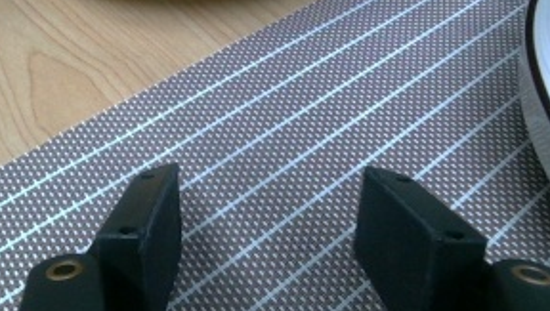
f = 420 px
(1) What's the camera depth reading for the spot at (79, 235)? Measure in cm.
Solution: 10.4 cm from the camera.
(2) Next: the spot at (84, 214) or the spot at (352, 98), which is closer to the camera?
Solution: The nearer one is the spot at (84, 214).
(3) Can you estimate how far the spot at (392, 197) is from the spot at (352, 98)? Measure in cm.
Solution: That's roughly 6.6 cm.
(4) Which one is deeper in the image, the spot at (392, 197) or the spot at (377, 161)?
Solution: The farther one is the spot at (377, 161).
